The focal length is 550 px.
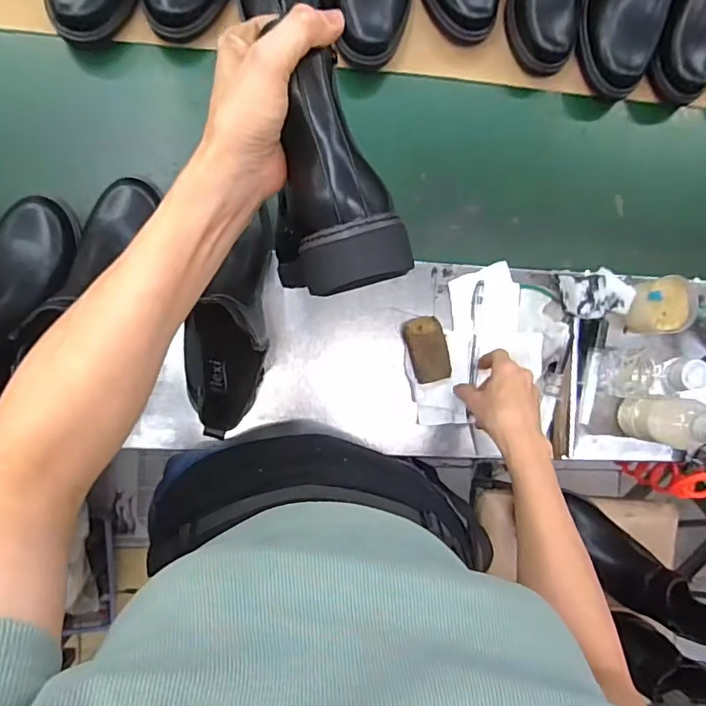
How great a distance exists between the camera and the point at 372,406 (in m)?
0.647

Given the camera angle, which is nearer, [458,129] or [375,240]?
[375,240]

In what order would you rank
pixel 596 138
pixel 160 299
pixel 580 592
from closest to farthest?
1. pixel 160 299
2. pixel 580 592
3. pixel 596 138

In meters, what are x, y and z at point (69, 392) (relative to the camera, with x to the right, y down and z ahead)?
(-0.161, 0.024, 0.306)

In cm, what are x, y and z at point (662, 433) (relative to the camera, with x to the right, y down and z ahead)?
(35.0, 9.4, 61.8)

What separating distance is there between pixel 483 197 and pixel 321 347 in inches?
10.94

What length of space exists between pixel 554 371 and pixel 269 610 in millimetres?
506

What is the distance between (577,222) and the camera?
2.372ft

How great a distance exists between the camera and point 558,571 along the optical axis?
43.8cm

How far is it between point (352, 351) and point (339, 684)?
0.453 meters

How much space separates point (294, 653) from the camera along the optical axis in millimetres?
218

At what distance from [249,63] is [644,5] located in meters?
0.588

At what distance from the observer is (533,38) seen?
2.206 feet

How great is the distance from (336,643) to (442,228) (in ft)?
1.805

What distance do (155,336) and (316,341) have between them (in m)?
0.310

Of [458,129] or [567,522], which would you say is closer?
[567,522]

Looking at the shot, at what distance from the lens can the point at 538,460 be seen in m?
0.501

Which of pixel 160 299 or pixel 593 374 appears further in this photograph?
pixel 593 374

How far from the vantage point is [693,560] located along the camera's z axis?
1.486 metres

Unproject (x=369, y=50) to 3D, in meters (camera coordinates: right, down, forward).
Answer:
(0.017, -0.331, 0.637)

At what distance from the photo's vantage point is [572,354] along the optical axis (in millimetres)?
668

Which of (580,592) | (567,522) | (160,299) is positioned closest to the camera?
(160,299)

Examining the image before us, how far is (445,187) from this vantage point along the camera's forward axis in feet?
2.269
